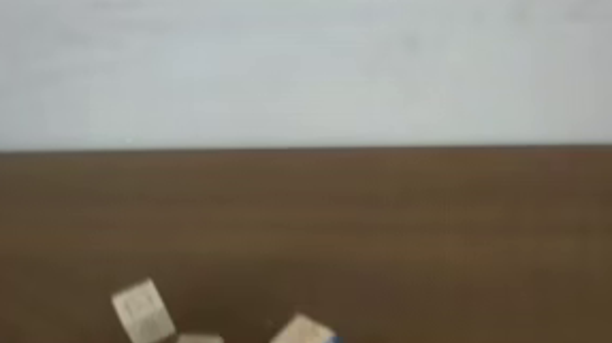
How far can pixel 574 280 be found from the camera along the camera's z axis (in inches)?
18.51

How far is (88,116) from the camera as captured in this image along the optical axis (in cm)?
72.1

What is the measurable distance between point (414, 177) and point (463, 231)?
0.272ft

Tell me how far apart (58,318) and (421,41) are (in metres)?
0.362

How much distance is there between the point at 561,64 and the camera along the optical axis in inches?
22.34

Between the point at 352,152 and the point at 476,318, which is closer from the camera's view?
the point at 476,318

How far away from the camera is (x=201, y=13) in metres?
0.621

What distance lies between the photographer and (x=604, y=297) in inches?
17.84

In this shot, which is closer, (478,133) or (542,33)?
(542,33)

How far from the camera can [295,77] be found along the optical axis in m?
0.638

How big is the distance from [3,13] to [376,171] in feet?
1.224

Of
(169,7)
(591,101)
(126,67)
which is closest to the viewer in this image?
(591,101)

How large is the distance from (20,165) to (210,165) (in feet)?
0.668

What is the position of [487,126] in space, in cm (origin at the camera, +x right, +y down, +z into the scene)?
(16.4, -4.0, 62.1)

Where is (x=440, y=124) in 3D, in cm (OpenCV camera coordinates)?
(12.3, -4.2, 63.1)

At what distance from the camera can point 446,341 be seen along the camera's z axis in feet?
1.457

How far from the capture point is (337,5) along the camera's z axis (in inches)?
22.99

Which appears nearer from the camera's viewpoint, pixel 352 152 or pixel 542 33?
pixel 542 33

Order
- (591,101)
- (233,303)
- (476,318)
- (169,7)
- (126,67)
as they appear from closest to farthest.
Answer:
(476,318) < (233,303) < (591,101) < (169,7) < (126,67)

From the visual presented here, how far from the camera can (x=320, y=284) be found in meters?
0.508

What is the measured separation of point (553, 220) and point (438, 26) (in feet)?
0.601

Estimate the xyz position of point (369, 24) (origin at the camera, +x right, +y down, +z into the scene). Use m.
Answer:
(0.054, -0.121, 0.588)

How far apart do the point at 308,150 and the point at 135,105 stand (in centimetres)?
18.0
